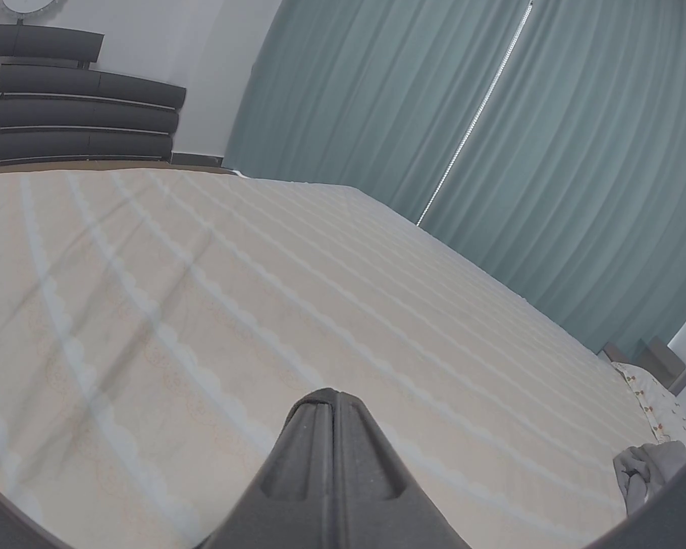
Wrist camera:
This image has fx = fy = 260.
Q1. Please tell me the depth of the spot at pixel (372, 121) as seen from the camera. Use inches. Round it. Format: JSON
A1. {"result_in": 54}

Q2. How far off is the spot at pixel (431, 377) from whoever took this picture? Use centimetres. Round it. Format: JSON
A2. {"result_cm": 31}

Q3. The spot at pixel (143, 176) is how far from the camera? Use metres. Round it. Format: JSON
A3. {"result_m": 0.39}

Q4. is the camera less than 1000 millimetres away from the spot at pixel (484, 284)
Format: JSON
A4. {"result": true}

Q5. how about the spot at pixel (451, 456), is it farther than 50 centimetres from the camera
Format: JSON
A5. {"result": false}

